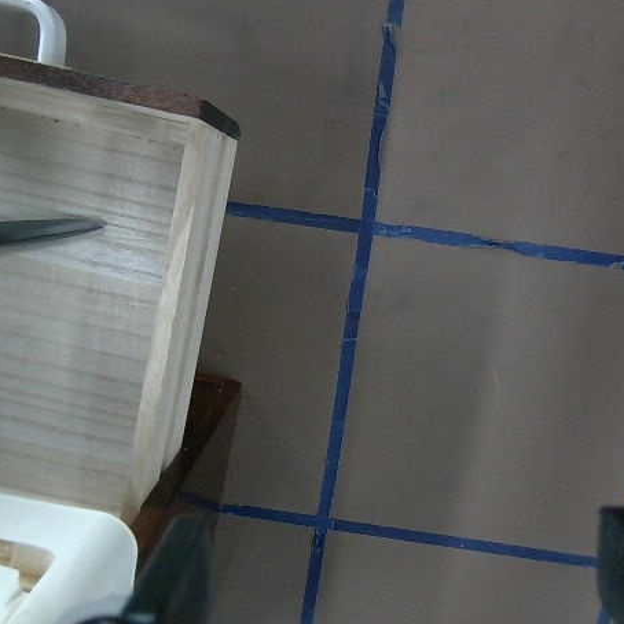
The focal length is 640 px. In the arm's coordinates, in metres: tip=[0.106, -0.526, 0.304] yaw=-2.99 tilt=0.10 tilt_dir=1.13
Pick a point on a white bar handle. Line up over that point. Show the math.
White bar handle: pixel (51, 46)
Going straight down, the gripper lands at: (394, 299)
Gap right in the picture ≈ -0.165 m
Gap up in the picture ≈ 0.151 m
Picture right, in the arm's axes = (cos(yaw), sin(yaw)) = (cos(-2.99), sin(-2.99)) = (-0.989, -0.151)
Picture up, in the arm's axes = (-sin(yaw), cos(yaw)) = (0.151, -0.989)
Move = gap right · picture right + gap up · picture up = -0.165 · (-0.989, -0.151) + 0.151 · (0.151, -0.989) = (0.186, -0.124) m
Goal = tip + move = (0.106, -0.526) + (0.186, -0.124) = (0.292, -0.650) m
Distance to move = √(0.186² + (-0.124)²) = 0.224 m
Already lined up (within 0.02 m)? 0.224 ≥ 0.02, so no
